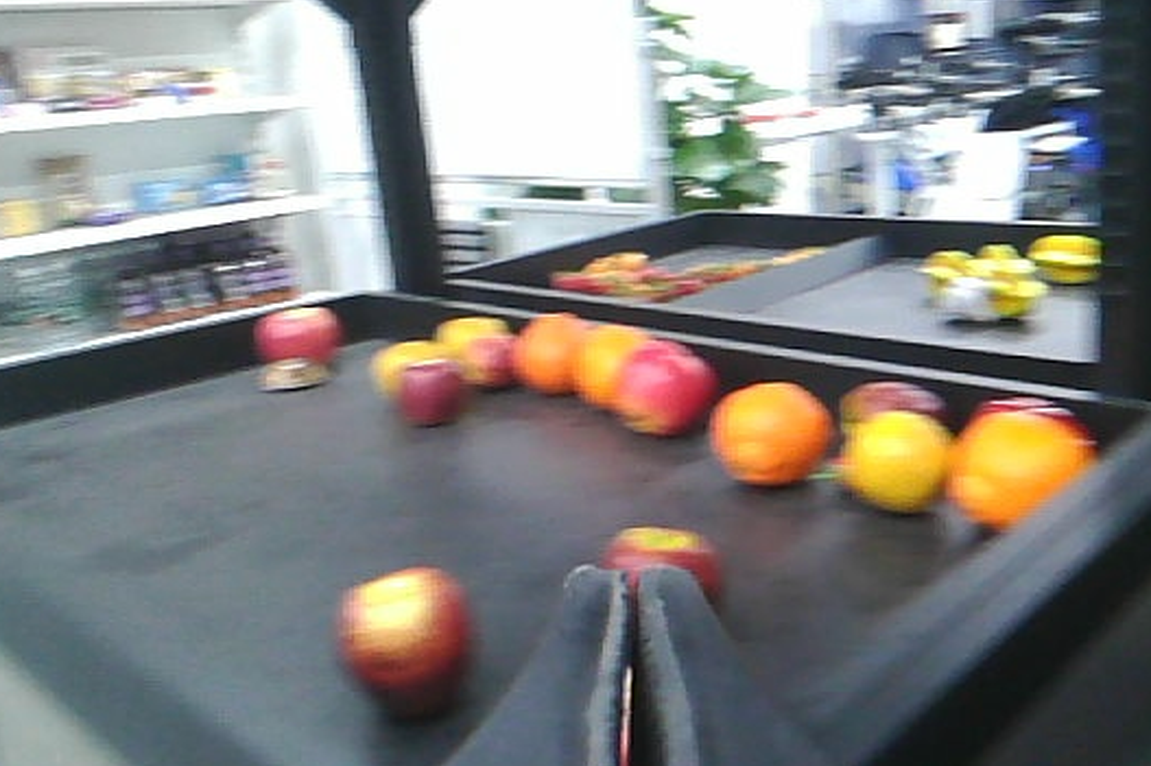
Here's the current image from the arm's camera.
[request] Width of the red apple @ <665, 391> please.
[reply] 9.5 centimetres
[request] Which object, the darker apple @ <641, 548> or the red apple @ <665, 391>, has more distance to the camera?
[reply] the red apple
